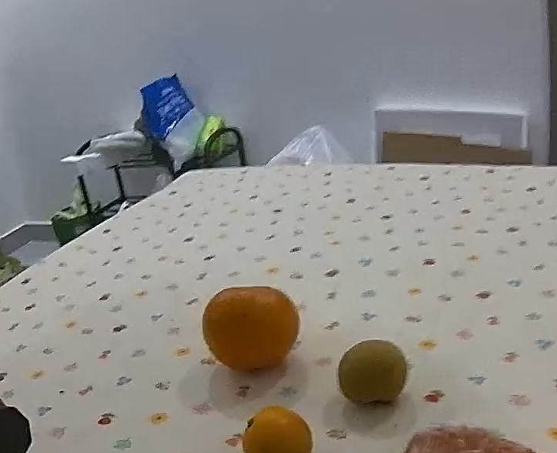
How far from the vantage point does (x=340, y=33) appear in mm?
1715

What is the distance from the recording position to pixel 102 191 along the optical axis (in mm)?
2279

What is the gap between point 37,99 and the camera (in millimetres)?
2372

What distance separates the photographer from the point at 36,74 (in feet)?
7.59

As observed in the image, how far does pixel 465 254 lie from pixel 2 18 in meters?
2.56

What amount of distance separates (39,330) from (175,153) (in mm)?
1587

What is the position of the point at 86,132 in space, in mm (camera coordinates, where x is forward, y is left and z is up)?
(2314, 796, 415)

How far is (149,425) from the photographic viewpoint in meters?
0.23

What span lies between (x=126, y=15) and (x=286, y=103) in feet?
2.35

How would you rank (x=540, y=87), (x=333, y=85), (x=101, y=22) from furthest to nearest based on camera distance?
1. (x=101, y=22)
2. (x=333, y=85)
3. (x=540, y=87)

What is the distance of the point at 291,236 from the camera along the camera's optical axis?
1.311 ft

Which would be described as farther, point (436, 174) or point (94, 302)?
point (436, 174)

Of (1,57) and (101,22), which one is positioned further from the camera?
(1,57)

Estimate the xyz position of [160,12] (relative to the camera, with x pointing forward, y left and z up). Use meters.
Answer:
(1.950, 0.420, 0.776)

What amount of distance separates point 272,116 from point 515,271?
167.2 centimetres

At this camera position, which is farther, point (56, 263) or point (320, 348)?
point (56, 263)

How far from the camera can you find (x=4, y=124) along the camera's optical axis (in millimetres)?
2516

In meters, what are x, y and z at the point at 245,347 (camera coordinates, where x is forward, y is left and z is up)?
(0.246, 0.014, -0.052)

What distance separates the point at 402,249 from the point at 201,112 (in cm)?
176.4

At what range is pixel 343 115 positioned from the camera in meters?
1.82

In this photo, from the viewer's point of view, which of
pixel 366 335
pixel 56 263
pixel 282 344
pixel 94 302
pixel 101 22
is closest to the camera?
pixel 282 344

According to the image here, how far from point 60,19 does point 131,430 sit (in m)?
2.30

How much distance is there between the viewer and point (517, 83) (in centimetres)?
153.6
